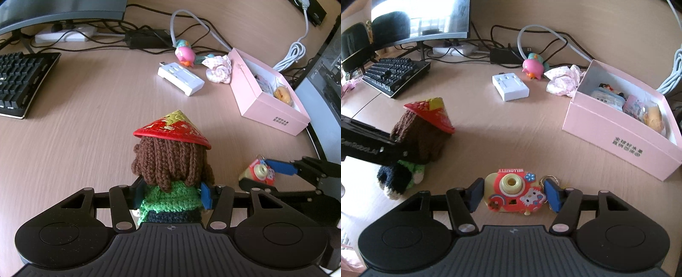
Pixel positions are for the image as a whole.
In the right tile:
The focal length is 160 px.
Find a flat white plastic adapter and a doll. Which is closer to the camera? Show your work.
Flat white plastic adapter: pixel (510, 87), depth ≈ 26.9 cm
Doll: pixel (419, 132), depth ≈ 15.0 cm
Comparison: 15.0 < 26.9
Closer: doll
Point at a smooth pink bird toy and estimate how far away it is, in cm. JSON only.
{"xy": [532, 67], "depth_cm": 30.9}
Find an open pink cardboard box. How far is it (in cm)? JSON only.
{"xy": [607, 136], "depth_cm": 18.6}
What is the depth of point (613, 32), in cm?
24.4
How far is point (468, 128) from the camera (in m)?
0.226
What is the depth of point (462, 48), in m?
0.421
